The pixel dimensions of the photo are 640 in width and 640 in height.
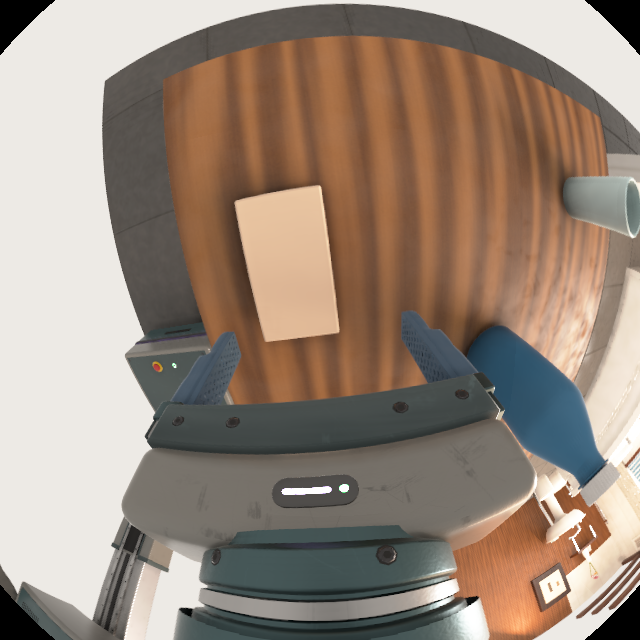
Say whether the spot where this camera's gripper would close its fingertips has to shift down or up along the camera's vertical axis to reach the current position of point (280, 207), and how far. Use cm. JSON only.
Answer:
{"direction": "up", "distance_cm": 8.5}

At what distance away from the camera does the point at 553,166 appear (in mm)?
148

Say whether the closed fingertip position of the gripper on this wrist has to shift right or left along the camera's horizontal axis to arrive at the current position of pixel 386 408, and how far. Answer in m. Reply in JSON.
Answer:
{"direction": "right", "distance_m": 0.020}

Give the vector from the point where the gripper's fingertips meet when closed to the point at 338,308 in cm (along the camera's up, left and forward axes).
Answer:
(2.0, -1.7, 5.1)

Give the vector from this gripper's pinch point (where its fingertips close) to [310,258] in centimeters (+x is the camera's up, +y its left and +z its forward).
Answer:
(5.2, 0.6, 0.5)

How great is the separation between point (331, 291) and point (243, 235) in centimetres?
7.4

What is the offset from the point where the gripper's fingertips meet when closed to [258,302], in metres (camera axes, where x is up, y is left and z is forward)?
(0.023, 0.045, 0.018)

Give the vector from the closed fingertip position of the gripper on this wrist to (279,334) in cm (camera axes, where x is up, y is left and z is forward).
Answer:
(-0.1, 3.1, 2.9)

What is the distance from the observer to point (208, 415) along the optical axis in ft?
0.236

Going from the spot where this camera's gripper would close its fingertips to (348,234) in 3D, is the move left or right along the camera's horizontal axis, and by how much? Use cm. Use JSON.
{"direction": "right", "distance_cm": 2.3}

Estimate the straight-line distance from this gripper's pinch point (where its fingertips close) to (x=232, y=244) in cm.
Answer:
10.4

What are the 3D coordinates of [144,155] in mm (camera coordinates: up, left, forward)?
(699, 746, 714)

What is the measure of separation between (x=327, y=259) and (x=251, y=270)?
54 mm

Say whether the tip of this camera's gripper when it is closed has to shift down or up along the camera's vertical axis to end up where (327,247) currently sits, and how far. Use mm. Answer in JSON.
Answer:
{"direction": "up", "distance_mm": 59}

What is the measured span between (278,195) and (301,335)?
10.4cm

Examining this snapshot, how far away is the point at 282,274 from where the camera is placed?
17.3 cm

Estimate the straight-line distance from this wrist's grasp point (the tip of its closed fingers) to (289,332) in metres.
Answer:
0.036

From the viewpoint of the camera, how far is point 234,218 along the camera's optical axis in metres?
0.181

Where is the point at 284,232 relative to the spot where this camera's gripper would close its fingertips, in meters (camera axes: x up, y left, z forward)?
(0.069, 0.023, -0.003)

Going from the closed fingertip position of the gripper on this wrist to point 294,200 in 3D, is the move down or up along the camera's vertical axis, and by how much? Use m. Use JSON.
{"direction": "up", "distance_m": 0.089}
